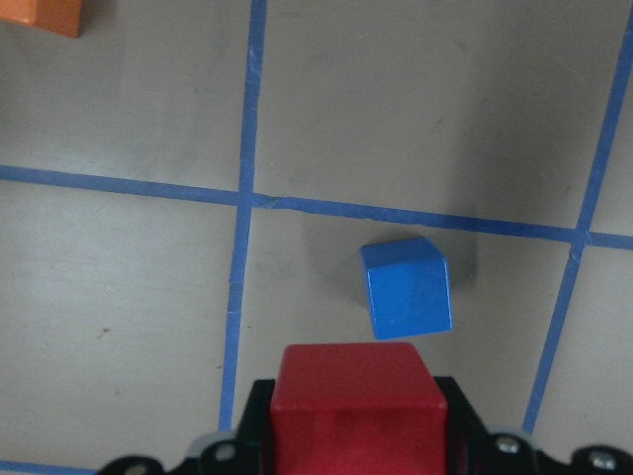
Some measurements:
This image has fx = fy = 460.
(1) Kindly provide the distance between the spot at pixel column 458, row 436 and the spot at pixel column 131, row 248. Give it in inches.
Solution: I get 10.4 inches.
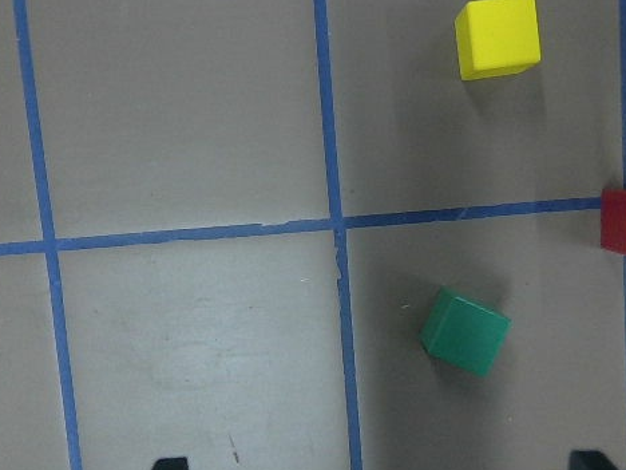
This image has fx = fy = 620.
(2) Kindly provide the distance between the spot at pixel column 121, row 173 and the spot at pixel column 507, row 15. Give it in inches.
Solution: I get 12.7 inches.
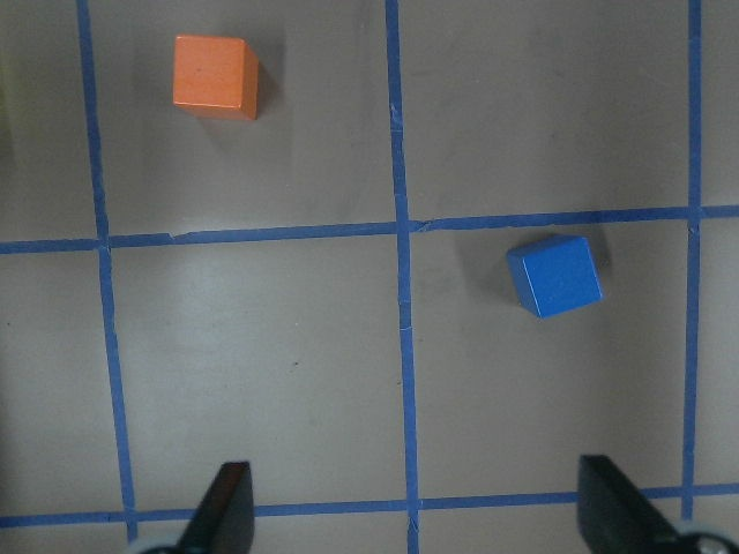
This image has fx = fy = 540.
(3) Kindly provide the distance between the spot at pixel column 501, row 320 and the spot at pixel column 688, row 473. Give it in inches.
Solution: I get 8.4 inches.
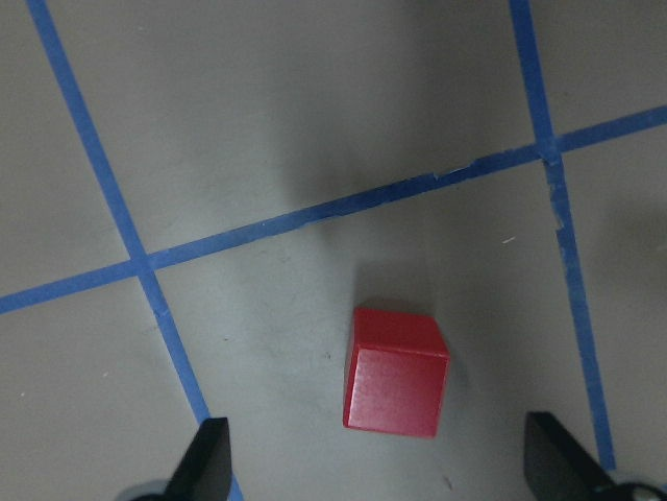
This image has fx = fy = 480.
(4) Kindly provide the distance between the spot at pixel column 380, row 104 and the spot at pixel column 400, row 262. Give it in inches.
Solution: I get 3.4 inches.
